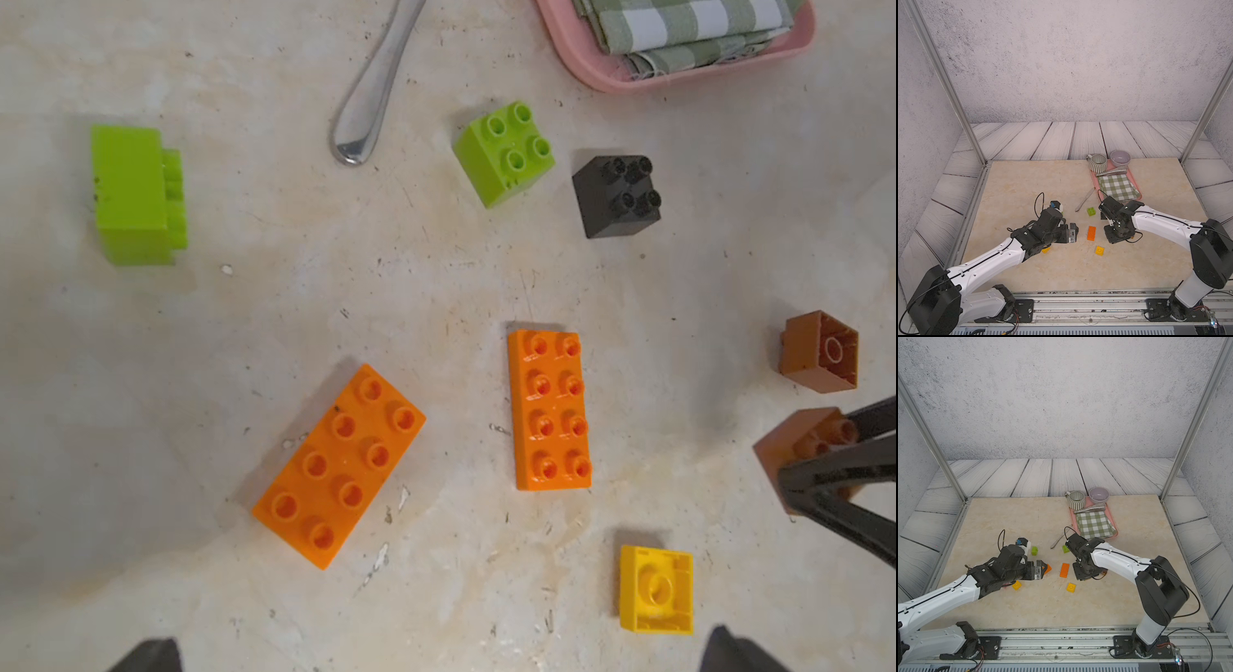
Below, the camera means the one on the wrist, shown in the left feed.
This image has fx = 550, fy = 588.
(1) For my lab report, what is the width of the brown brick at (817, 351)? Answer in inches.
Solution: About 1.5 inches
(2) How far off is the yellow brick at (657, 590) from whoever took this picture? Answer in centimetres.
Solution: About 23.5 centimetres
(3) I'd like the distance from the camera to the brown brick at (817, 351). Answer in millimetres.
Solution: About 279 millimetres
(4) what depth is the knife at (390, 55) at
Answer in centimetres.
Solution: About 24.3 centimetres
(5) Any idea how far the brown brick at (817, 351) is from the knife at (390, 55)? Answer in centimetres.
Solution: About 24.9 centimetres
